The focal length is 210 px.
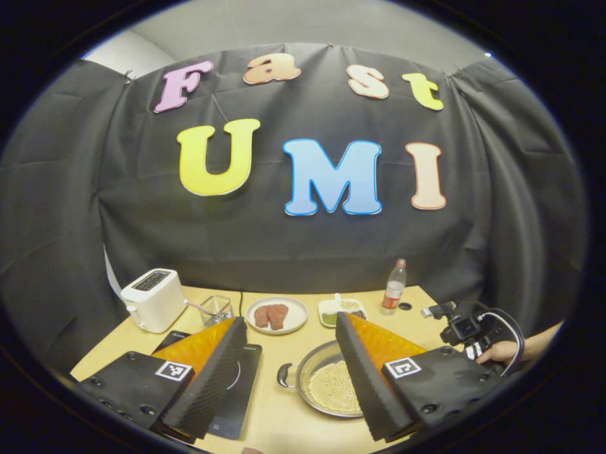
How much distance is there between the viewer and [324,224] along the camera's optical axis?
76.7 centimetres

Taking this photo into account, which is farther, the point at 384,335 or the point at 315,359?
the point at 315,359

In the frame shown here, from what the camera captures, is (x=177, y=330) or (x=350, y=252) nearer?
(x=177, y=330)

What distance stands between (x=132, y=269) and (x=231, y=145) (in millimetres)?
894

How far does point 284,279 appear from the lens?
814mm

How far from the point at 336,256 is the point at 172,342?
0.693m

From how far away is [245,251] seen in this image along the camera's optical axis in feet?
2.569

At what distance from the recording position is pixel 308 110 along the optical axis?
688mm

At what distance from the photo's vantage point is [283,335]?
552 mm

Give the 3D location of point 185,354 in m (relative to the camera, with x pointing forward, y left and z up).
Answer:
(0.076, 0.063, -0.081)

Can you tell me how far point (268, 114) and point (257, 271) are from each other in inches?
29.18

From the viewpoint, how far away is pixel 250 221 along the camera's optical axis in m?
0.757

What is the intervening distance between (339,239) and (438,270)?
22.52 inches

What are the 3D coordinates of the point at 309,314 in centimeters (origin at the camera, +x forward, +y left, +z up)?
(66.8, -2.9, -35.9)

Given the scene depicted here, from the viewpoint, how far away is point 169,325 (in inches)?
20.57

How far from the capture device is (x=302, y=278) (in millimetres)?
813
